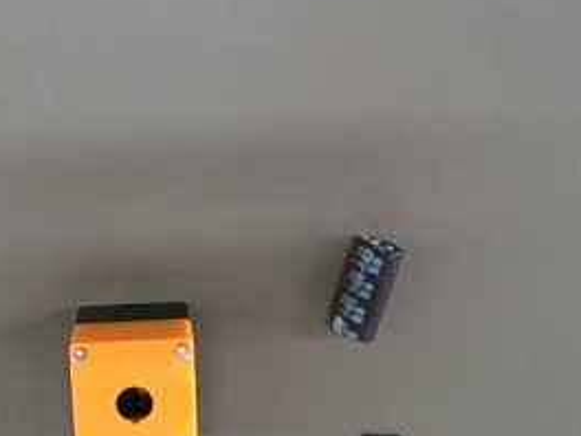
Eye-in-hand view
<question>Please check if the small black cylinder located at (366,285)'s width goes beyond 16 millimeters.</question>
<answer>yes</answer>
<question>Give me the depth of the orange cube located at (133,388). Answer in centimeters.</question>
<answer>The orange cube located at (133,388) sits about 50.9 centimeters away.</answer>
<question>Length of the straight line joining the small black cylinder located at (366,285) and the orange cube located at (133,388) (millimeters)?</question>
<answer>It's about 158 millimeters.</answer>
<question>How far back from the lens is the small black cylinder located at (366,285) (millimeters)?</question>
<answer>Around 533 millimeters.</answer>
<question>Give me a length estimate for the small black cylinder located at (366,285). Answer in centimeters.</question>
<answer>It measures roughly 6.7 centimeters.</answer>
